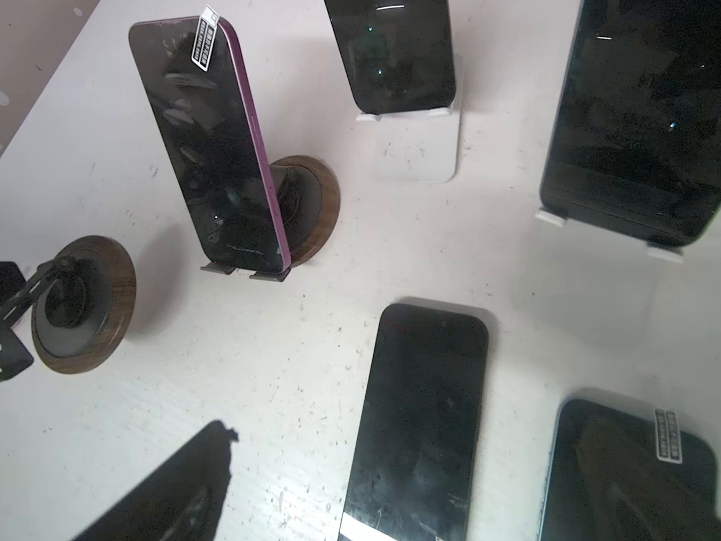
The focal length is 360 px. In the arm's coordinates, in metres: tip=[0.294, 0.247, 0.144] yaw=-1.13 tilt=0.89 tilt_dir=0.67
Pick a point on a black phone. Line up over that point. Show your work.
Black phone: pixel (715, 4)
Spot straight below the gripper: (468, 416)
Error right in the picture ~ 0.098 m
Error up in the picture ~ 0.117 m
Picture right, in the arm's axes = (cos(yaw), sin(yaw)) = (cos(-1.13), sin(-1.13)) = (0.427, -0.904)
Picture up, in the arm's axes = (-sin(yaw), cos(yaw)) = (0.904, 0.427)
Move = error right * picture right + error up * picture up = 0.098 * (0.427, -0.904) + 0.117 * (0.904, 0.427) = (0.148, -0.039) m
New position = tip + move = (0.294, 0.247) + (0.148, -0.039) = (0.442, 0.208) m
Length of the move = sqrt(0.148**2 + (-0.039)**2) = 0.153 m
Lined up already (within 0.02 m)? 0.153 >= 0.02, so no
